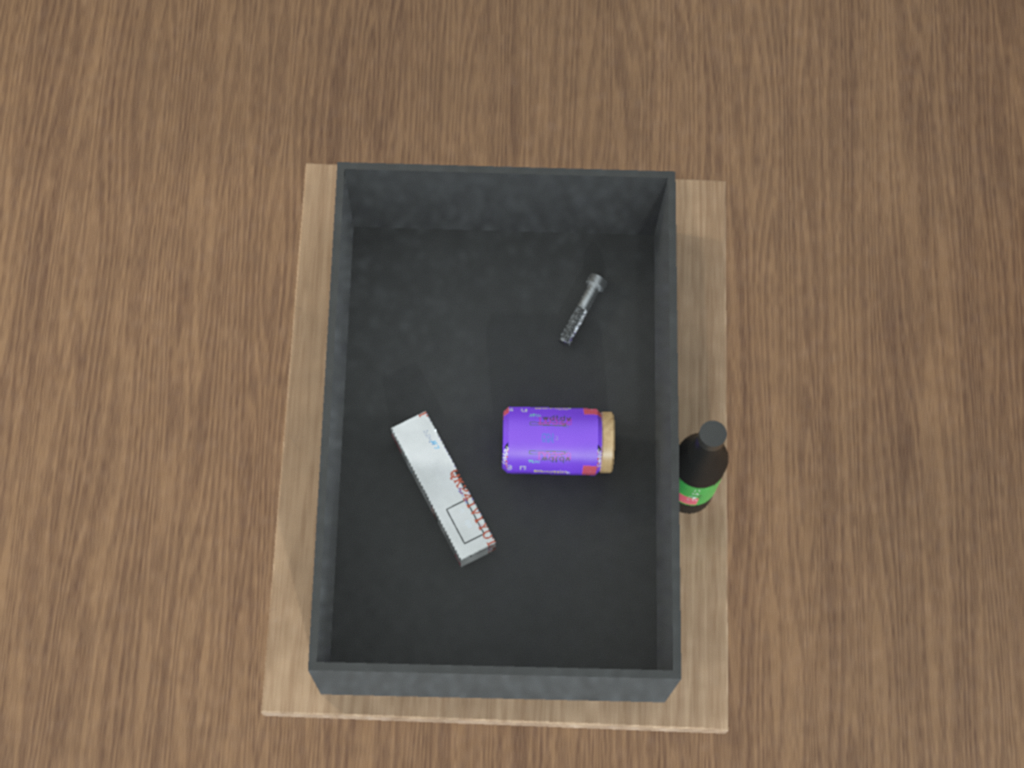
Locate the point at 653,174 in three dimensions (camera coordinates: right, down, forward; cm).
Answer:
(16.7, -24.8, 204.7)

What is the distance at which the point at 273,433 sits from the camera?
9.240ft

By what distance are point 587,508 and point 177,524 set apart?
0.925m

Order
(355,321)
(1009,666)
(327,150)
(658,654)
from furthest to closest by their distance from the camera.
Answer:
(327,150), (1009,666), (355,321), (658,654)

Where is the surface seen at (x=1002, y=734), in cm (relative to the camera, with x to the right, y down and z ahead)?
(76.1, 54.3, 268.5)

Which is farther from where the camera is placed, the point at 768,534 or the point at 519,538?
the point at 768,534

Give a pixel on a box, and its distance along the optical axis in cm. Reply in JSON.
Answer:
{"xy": [443, 489], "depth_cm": 205.1}

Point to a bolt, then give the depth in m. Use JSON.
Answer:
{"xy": [582, 307], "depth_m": 2.149}

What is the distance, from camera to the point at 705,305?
7.145ft

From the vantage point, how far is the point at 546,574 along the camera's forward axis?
205.9 cm

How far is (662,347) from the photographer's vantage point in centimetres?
206.2

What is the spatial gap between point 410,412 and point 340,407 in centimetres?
9.4

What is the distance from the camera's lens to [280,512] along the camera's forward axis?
2079mm

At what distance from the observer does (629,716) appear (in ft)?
6.595

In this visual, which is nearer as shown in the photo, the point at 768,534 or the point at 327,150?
the point at 768,534

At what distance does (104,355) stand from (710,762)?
3.862 feet

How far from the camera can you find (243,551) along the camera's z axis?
2752 mm

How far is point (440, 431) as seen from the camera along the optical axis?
2.114 m

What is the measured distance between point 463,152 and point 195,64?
49.9cm
